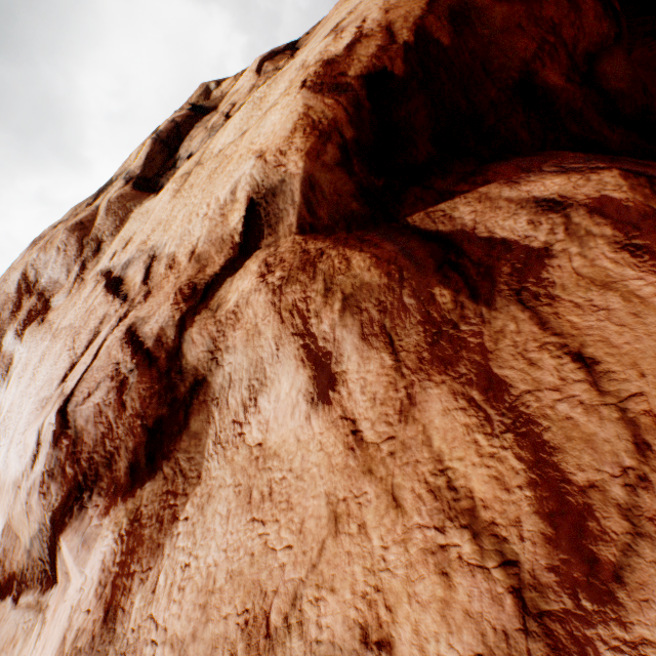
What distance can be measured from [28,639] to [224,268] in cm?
398

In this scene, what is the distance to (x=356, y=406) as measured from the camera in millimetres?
2285

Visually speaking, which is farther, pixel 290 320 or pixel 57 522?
pixel 57 522

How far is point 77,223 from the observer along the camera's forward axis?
7.73 m

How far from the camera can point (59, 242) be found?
25.4 feet

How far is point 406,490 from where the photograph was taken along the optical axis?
5.98 ft

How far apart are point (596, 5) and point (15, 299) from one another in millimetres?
12087

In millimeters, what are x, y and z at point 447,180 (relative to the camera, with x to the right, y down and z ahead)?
(1301, -1602, 3572)

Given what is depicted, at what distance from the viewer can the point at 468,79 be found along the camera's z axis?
151 inches

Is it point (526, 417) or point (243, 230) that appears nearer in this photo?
point (526, 417)

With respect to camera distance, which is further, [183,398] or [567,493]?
[183,398]

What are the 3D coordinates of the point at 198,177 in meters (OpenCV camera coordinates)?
(-2.06, -2.39, 5.21)

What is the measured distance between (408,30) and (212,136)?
4240mm

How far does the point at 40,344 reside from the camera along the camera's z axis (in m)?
6.31

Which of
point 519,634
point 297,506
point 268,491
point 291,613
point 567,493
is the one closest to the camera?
point 519,634

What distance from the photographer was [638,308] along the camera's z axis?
1.88 metres

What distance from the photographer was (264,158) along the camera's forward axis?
12.0 feet

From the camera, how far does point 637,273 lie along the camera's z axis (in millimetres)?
2027

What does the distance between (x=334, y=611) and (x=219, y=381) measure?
208 cm

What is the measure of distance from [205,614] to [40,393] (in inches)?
167

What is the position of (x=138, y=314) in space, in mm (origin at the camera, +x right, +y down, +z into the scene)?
(-2342, -171, 4062)

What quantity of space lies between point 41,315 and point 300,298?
24.3ft

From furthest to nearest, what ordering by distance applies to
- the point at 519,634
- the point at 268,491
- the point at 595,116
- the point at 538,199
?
1. the point at 595,116
2. the point at 538,199
3. the point at 268,491
4. the point at 519,634
